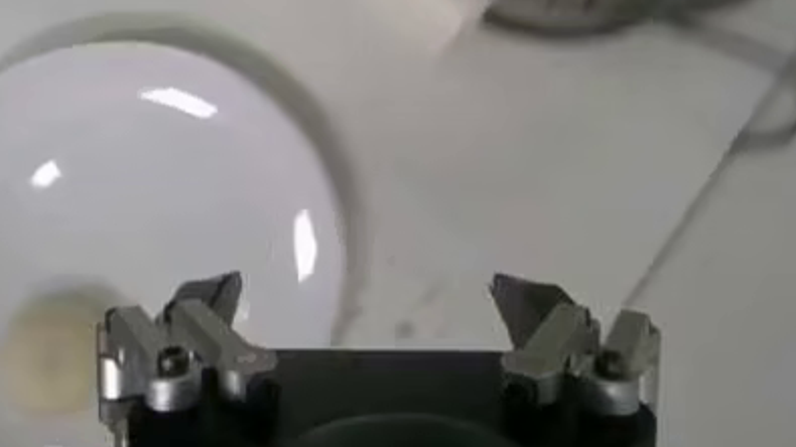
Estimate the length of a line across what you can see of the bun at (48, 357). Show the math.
Real size ≈ 8.2 cm
Opposite edges: (48, 299), (48, 415)
Size in pixels = 415 - 299 = 116 px
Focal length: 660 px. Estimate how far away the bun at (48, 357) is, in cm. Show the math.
Depth = focal length * real size / size in pixels = 660 * 8.2 / 116 = 46.7 cm
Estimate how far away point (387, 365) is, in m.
0.158
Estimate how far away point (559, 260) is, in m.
0.545
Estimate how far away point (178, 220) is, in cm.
48.9
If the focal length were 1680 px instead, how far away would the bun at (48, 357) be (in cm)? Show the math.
Depth = focal length * real size / size in pixels = 1680 * 8.2 / 116 = 118.8 cm
